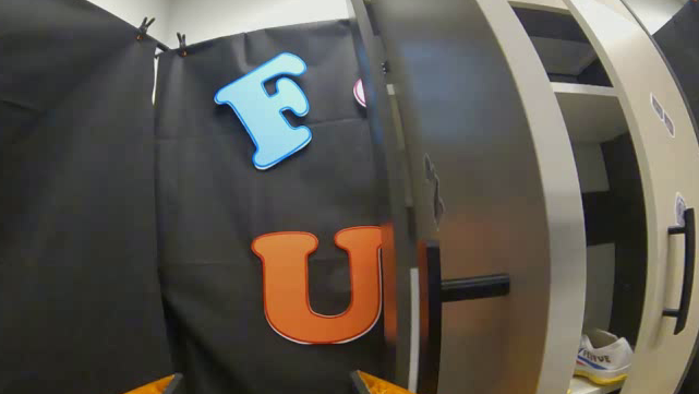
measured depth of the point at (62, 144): 501 mm.
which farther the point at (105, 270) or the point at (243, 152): The point at (243, 152).
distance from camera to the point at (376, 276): 780 mm.
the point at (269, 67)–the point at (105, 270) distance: 700 mm.
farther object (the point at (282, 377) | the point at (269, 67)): The point at (269, 67).
